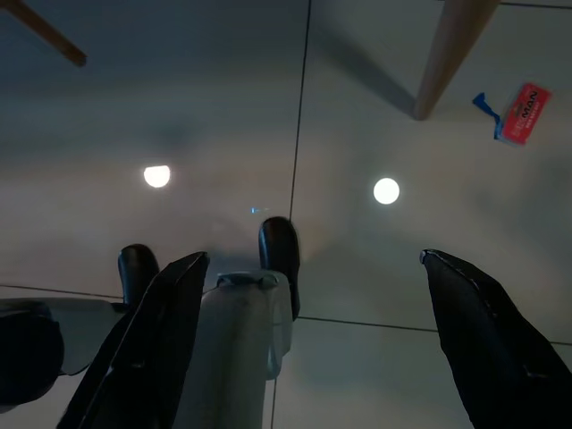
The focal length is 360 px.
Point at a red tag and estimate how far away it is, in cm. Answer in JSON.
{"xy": [521, 118], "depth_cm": 61.0}
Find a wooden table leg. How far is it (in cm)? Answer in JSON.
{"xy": [463, 21], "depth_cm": 32.1}
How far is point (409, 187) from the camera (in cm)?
63.6
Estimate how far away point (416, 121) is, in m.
0.625
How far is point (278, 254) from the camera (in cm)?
63.4
